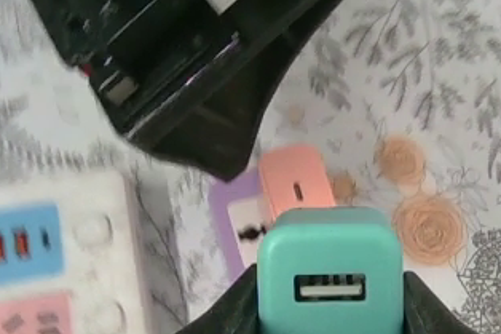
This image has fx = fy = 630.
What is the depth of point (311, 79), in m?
0.362
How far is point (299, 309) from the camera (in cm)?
10.9
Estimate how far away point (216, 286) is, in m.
0.321
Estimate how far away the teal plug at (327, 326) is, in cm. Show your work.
Physical span ≈ 2.5 cm
Edges: (260, 326), (401, 326)
Span in the image = 401 − 260 = 141 px
Distance from the camera = focal length × physical span / span in the image = 630 × 2.5 / 141 = 11.2 cm
